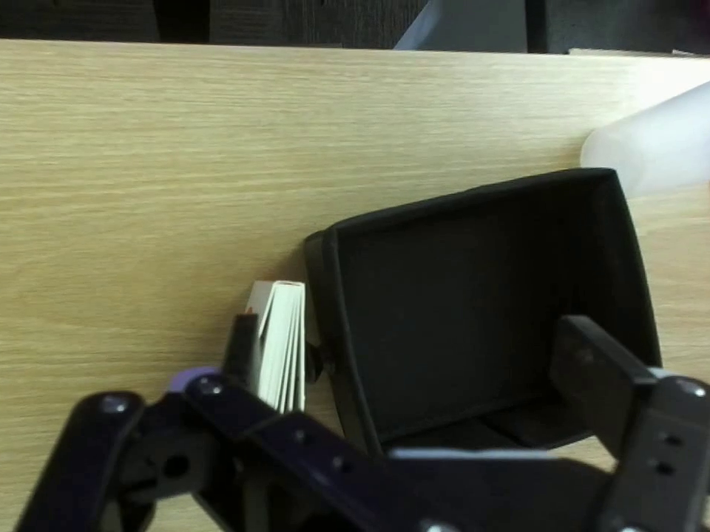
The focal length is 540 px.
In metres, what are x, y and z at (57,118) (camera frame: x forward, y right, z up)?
(0.299, -0.171, 0.085)

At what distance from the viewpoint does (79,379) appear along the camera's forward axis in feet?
0.98

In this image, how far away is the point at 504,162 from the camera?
1.208ft

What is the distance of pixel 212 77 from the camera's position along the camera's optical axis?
1.054 ft

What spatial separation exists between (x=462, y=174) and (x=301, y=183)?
10.7cm

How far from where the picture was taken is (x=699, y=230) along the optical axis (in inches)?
15.98

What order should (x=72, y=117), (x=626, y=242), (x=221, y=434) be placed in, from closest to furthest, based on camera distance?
(x=221, y=434), (x=626, y=242), (x=72, y=117)

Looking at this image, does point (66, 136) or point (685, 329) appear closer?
point (66, 136)

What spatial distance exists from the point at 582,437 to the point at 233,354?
0.745 ft

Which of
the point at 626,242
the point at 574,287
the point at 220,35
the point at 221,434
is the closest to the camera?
the point at 221,434

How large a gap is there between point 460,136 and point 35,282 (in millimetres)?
275

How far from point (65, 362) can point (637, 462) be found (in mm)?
296

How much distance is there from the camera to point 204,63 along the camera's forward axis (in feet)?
1.05

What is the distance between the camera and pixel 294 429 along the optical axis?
9.2cm

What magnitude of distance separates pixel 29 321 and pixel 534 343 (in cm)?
30.7

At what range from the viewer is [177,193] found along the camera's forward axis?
1.032 ft

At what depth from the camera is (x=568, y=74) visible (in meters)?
0.38

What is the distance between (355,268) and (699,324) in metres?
0.26

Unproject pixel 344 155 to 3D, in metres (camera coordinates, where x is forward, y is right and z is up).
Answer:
(0.341, -0.007, 0.069)

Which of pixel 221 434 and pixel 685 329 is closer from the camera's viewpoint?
pixel 221 434

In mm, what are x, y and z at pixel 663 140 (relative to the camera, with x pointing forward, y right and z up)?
(316, 170, 70)

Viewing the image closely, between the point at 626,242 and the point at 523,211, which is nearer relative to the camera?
the point at 626,242

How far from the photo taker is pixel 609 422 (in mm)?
138
